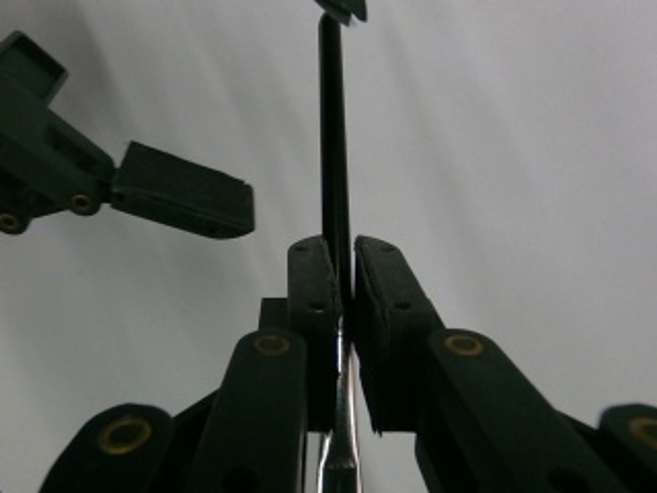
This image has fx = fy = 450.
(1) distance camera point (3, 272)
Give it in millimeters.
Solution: roughly 201 mm
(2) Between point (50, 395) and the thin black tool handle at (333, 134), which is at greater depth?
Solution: point (50, 395)
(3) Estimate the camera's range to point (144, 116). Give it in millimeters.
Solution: roughly 209 mm
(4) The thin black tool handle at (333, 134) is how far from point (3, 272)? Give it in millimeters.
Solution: roughly 186 mm
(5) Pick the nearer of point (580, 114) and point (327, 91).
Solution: point (327, 91)
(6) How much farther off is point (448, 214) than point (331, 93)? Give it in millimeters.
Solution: roughly 108 mm
